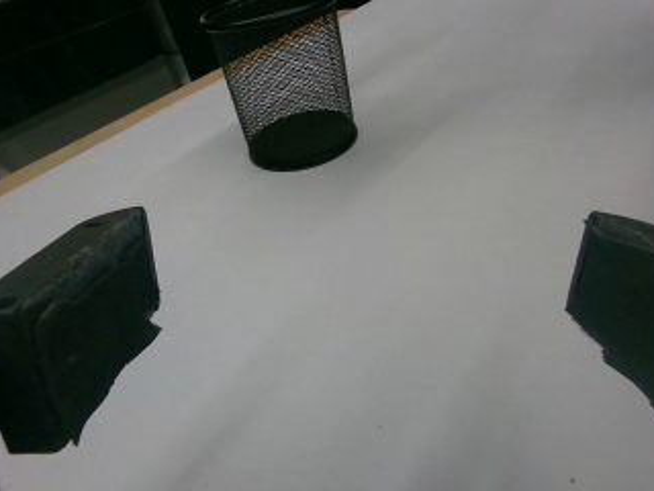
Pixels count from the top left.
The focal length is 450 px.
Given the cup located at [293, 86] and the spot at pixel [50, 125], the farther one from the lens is the spot at pixel [50, 125].
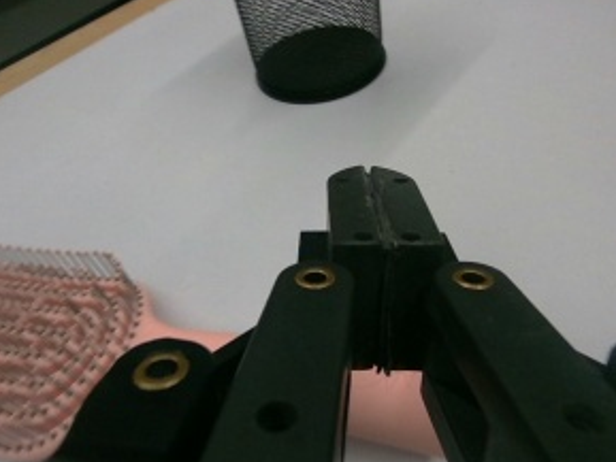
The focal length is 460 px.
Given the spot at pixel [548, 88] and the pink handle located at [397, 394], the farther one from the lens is the spot at pixel [548, 88].
